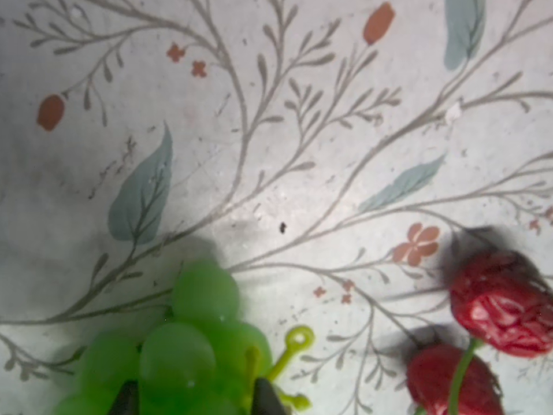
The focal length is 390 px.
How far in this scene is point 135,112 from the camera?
0.293 ft

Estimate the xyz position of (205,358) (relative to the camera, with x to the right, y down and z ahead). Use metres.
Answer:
(-0.017, 0.032, 0.091)

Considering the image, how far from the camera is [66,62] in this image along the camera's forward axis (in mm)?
79

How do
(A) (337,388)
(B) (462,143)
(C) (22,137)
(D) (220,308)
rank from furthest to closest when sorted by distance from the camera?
(A) (337,388), (B) (462,143), (D) (220,308), (C) (22,137)

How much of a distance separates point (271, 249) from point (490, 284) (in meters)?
0.066

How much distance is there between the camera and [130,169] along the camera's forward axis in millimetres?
94

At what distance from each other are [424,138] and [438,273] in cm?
4.7

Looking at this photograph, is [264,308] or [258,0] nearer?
[258,0]

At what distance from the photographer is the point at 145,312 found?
4.45 inches

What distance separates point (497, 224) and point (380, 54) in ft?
0.238

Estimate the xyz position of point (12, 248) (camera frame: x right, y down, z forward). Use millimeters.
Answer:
(-69, 10, 91)

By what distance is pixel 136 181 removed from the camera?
9.6 cm

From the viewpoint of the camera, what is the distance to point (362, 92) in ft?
0.358

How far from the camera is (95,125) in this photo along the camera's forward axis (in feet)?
0.285

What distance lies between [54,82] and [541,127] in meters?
0.139

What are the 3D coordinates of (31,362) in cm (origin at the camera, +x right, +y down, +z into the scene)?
(-7.3, 4.3, 10.6)

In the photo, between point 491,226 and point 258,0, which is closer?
point 258,0

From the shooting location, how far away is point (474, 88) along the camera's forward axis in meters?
0.121

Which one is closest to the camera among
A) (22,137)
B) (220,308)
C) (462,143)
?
(22,137)

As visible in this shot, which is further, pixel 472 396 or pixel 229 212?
pixel 472 396

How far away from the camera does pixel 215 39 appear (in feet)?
0.293

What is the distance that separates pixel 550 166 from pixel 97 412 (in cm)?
14.9

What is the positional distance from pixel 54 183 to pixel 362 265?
0.096m
